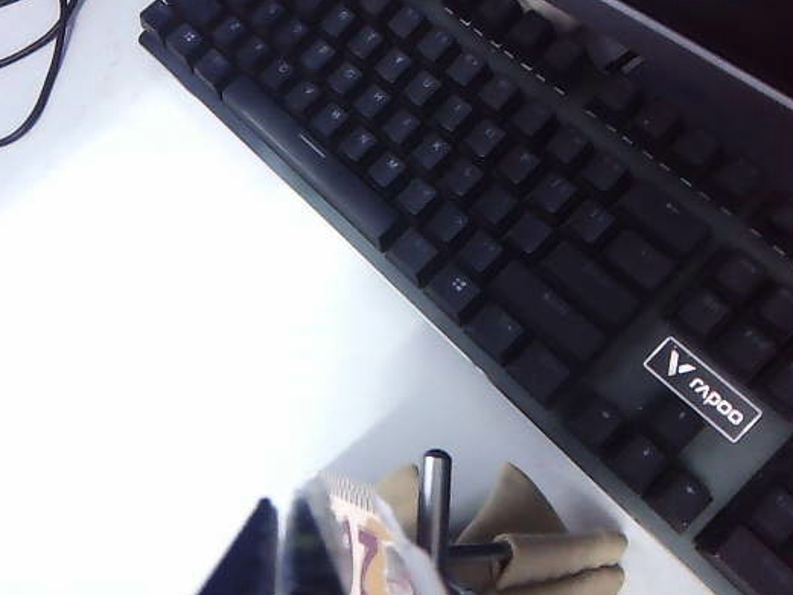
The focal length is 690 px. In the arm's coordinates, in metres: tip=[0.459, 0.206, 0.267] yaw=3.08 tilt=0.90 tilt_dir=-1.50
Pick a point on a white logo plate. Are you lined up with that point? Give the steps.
White logo plate: pixel (703, 388)
Going straight down, the gripper lands at: (414, 489)
Offset right in the image ≈ 0.112 m
Offset up in the image ≈ 0.039 m
Image right, in the arm's axes = (cos(yaw), sin(yaw)) = (cos(3.08), sin(3.08)) = (-0.998, 0.062)
Image up, in the arm's axes = (-sin(yaw), cos(yaw)) = (-0.062, -0.998)
Move = offset right × image right + offset up × image up = 0.112 × (-0.998, 0.062) + 0.039 × (-0.062, -0.998) = (-0.114, -0.032) m
Goal = tip + move = (0.459, 0.206) + (-0.114, -0.032) = (0.345, 0.174) m
Distance to move = √((-0.114)² + (-0.032)²) = 0.118 m
Lined up (within 0.02 m)? 0.118 ≥ 0.02, so no
